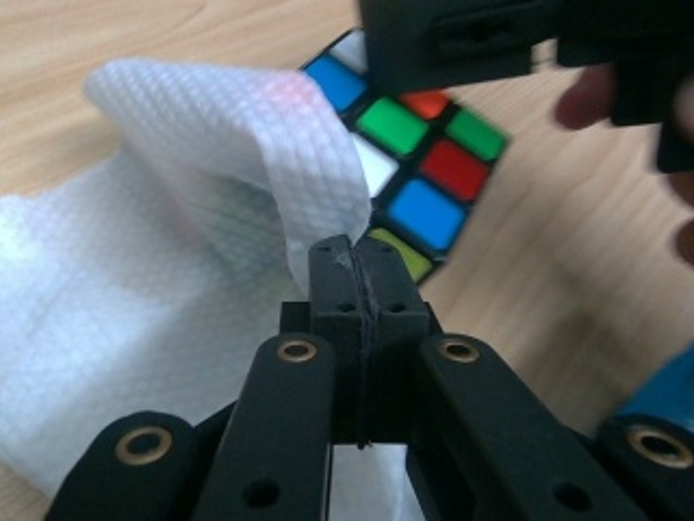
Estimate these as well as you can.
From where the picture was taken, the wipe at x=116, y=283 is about 126 mm away.
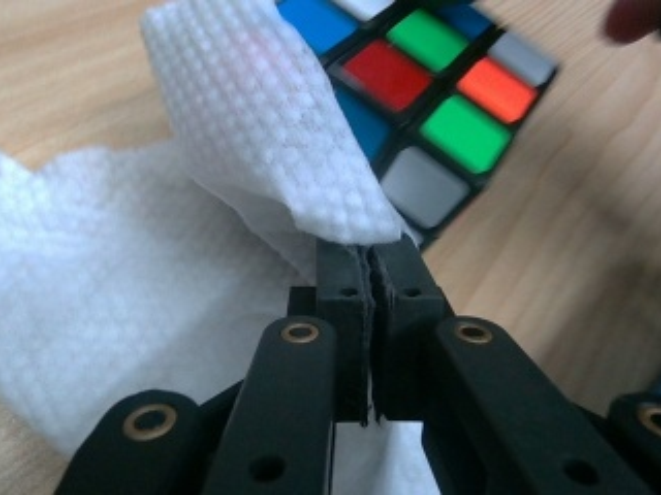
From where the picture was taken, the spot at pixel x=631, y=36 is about 123 mm away.
